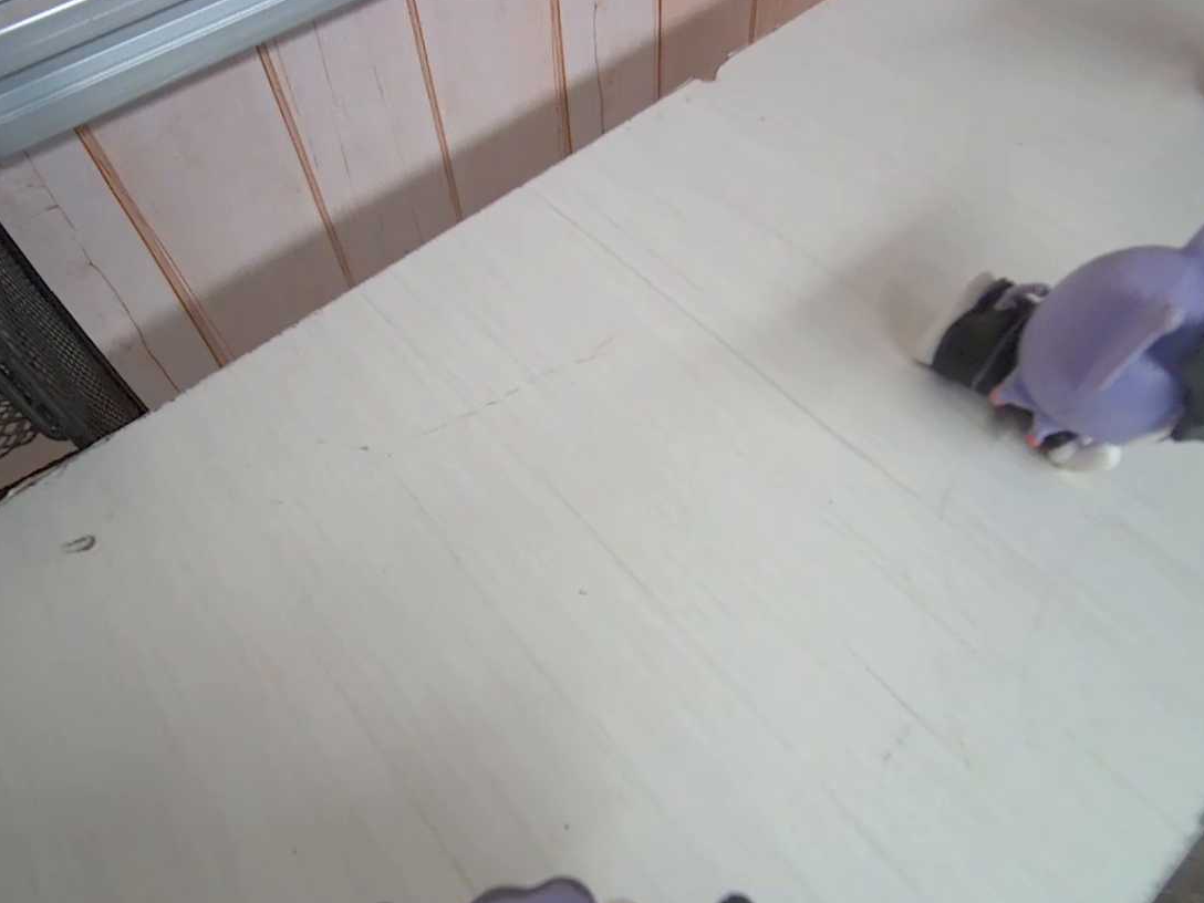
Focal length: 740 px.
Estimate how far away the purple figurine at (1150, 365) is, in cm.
12.1
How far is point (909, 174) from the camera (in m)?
0.195
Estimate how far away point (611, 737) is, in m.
0.128
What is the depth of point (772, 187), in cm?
19.6
